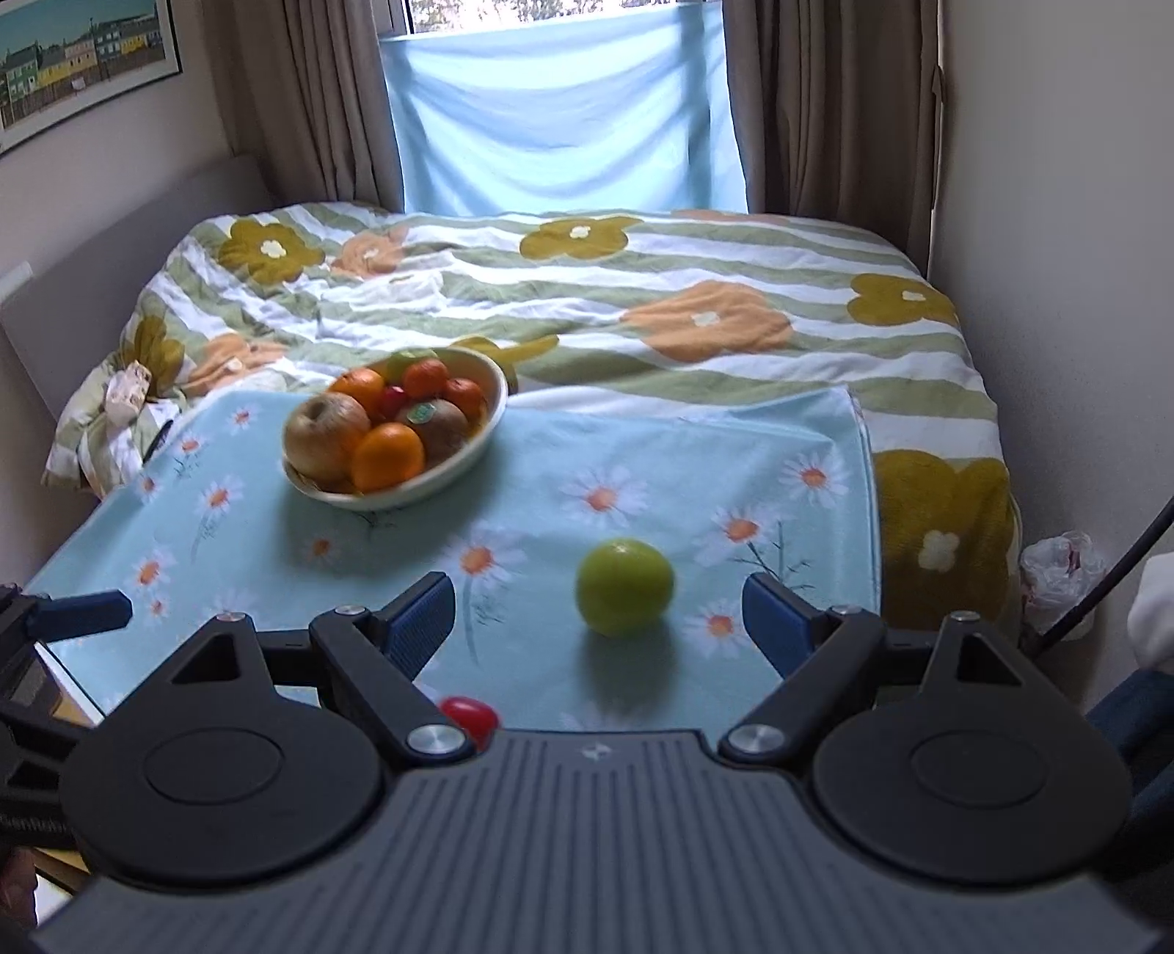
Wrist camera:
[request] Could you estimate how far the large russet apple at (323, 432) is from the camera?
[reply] about 14.7 inches
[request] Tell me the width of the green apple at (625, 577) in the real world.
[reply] about 2.1 inches
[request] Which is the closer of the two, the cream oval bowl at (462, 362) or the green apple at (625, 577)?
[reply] the green apple
